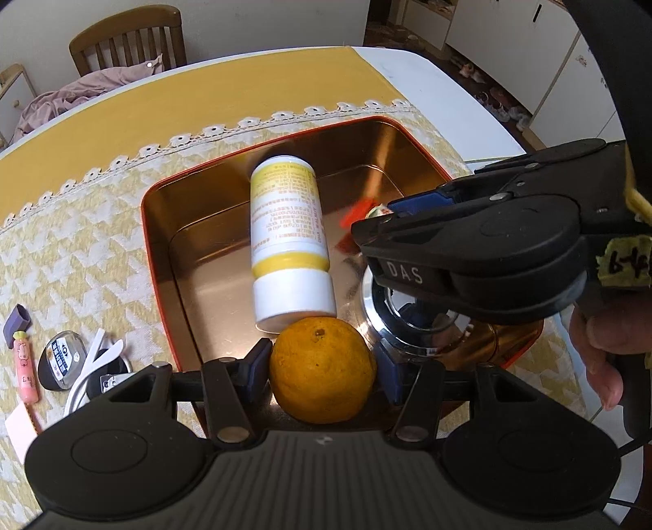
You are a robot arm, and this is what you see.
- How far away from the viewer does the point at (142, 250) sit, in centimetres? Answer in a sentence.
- The distance between the lens and the point at (142, 250) is 20.8 centimetres.
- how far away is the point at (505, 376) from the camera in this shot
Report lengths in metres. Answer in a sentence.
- From where the picture was taken, the point at (505, 376) is about 0.081 metres away.
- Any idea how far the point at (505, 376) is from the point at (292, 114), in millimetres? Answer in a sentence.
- Going straight from the point at (505, 376) to the point at (292, 114) covers 296 millimetres.
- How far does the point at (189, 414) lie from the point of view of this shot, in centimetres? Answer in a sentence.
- The depth of the point at (189, 414) is 16.2 centimetres.
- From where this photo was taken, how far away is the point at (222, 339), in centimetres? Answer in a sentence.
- From where the picture was taken, the point at (222, 339) is about 18.1 centimetres away.
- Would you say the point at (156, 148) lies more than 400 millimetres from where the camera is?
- No
